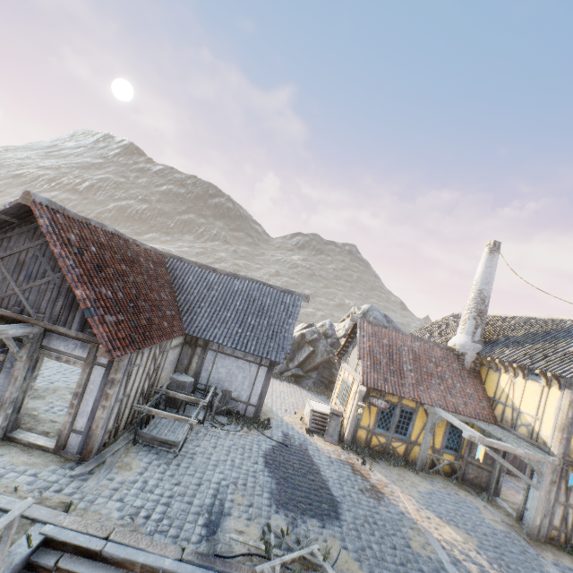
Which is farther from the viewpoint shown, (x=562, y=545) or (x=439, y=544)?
(x=562, y=545)

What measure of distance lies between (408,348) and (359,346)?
9.28 feet

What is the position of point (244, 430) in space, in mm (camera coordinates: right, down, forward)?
(-1685, 5815, 11594)

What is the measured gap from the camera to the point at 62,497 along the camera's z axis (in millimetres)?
6094

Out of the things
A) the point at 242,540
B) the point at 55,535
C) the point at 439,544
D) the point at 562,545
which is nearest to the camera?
the point at 55,535

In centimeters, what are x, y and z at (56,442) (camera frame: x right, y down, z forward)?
(-579, 394, 722)

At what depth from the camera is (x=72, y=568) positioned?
4977mm

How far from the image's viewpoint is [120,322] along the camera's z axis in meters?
7.54

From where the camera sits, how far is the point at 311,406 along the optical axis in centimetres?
1454

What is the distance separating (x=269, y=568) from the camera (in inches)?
225

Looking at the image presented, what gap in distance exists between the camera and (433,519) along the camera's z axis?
9.46 metres

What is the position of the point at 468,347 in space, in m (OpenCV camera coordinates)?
(9.57, 3.22, 15.05)

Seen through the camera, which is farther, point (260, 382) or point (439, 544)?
point (260, 382)

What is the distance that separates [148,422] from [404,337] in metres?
12.5

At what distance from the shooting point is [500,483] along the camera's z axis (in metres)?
12.3

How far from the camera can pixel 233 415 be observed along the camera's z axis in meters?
12.4

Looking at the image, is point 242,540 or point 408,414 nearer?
point 242,540

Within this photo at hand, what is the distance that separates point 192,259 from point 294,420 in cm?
6699

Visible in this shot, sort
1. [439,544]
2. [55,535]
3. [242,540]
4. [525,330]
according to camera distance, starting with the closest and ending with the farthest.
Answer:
[55,535] → [242,540] → [439,544] → [525,330]

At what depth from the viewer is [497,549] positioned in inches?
352

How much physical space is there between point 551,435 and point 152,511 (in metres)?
13.6

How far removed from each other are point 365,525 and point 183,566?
207 inches

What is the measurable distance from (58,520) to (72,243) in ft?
19.5
